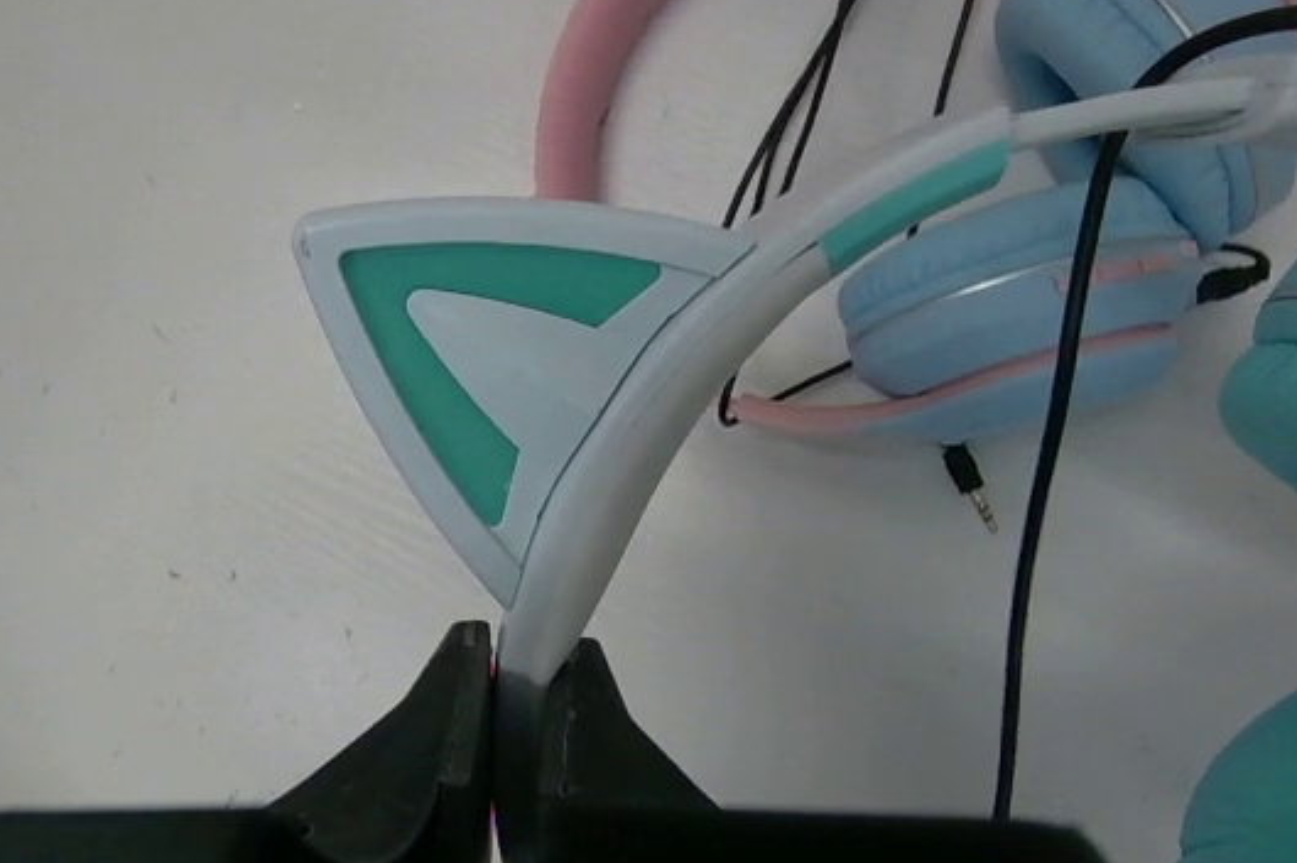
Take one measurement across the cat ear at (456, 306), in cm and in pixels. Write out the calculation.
Physical size ≈ 4.1 cm
Opposite edges: (319, 214), (605, 407)
Size in the image = sqrt((605 - 319)^2 + (407 - 214)^2) = 345 px
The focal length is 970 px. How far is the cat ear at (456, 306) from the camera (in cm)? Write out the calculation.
Distance from the camera = focal length * physical size / size in the image = 970 * 4.1 / 345 = 11.5 cm
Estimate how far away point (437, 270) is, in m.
0.116
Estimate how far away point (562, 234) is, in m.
0.114
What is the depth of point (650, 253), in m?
0.115
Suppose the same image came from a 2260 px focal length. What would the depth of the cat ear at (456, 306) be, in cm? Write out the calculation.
Distance from the camera = focal length * physical size / size in the image = 2260 * 4.1 / 345 = 26.9 cm
